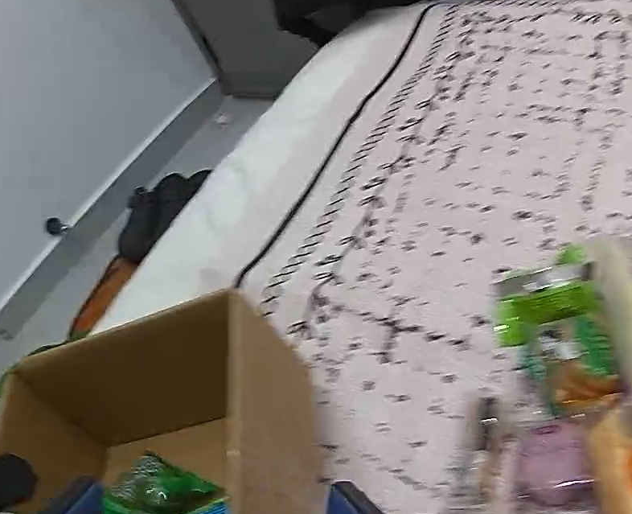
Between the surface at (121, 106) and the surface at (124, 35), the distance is 7.3 in.
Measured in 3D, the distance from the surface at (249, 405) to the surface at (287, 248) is 7.7 in.
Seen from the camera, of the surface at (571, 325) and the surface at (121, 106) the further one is the surface at (121, 106).
